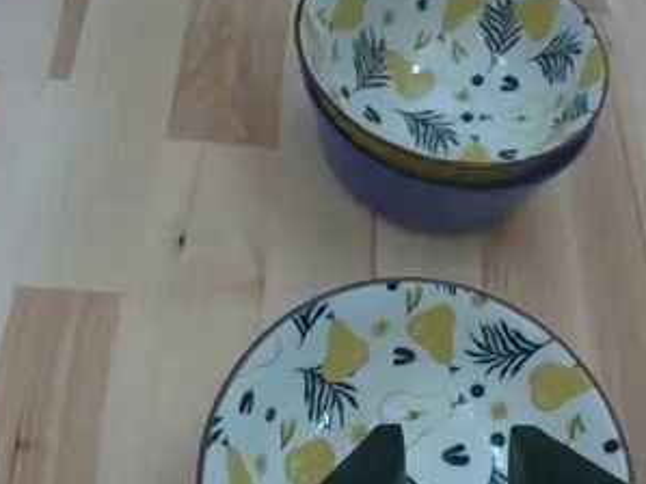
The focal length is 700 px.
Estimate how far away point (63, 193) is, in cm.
27.6
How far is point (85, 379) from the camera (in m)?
0.245
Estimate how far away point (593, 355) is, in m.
0.284
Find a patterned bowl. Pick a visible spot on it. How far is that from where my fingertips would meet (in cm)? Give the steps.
Where the fingertips would meet: at (457, 447), depth ≈ 10.9 cm
Patterned bowl: at (452, 50), depth ≈ 30.4 cm
Forward = object depth - fingertip depth = 30.4 - 10.9 = 19.5 cm
Right of the fingertips ≈ 1.7 cm
Down from the fingertips ≈ -13.9 cm
Total distance = sqrt(forward^2 + right^2 + down^2) = sqrt(19.5^2 + 1.7^2 + (-13.9)^2) = 24.0 cm
